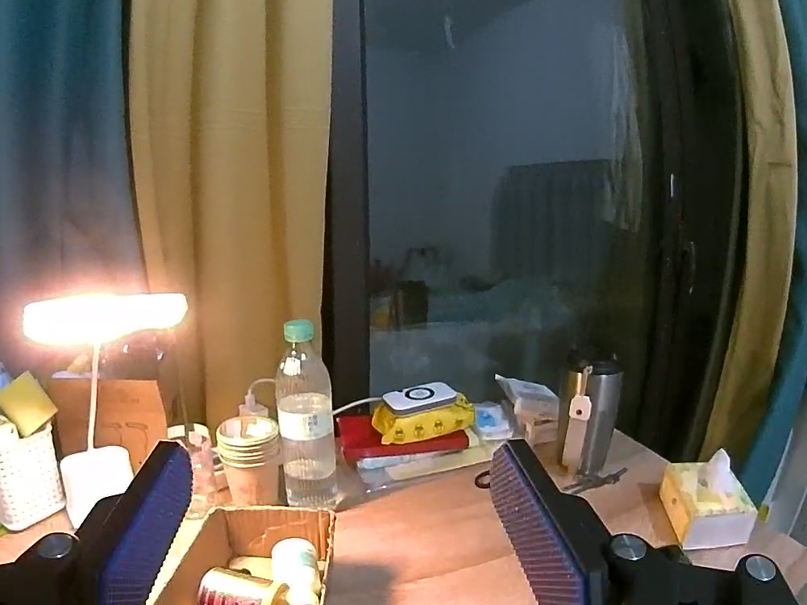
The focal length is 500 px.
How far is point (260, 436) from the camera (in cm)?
54.1
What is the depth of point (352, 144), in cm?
75.9
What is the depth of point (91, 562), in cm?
7.0
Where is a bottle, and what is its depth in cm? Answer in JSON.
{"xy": [305, 405], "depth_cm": 53.8}
